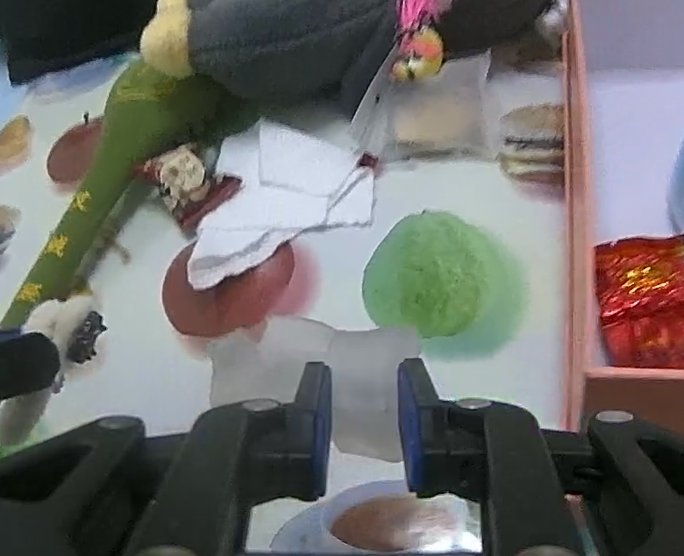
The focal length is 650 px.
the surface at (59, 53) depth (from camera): 25in
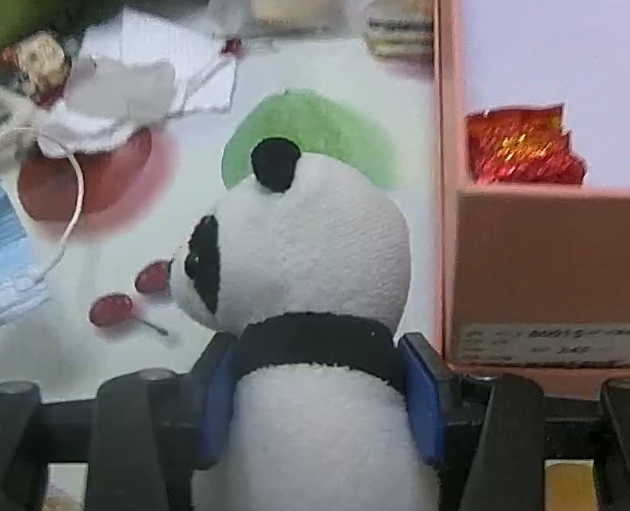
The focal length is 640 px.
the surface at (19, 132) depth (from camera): 13in
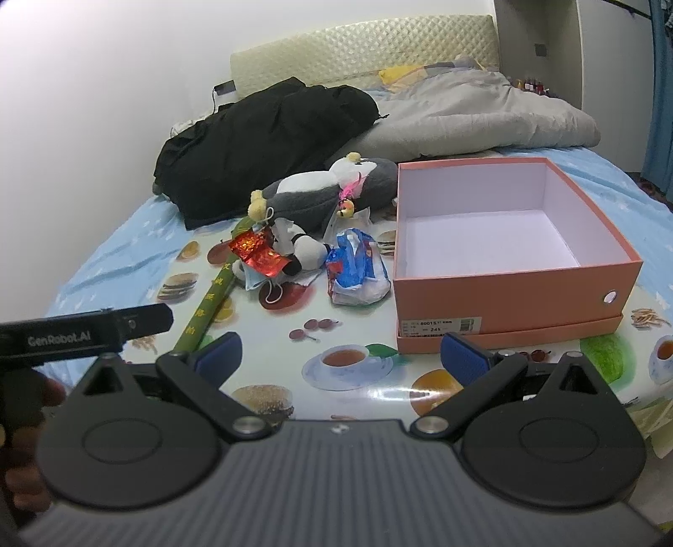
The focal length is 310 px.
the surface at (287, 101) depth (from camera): 31in
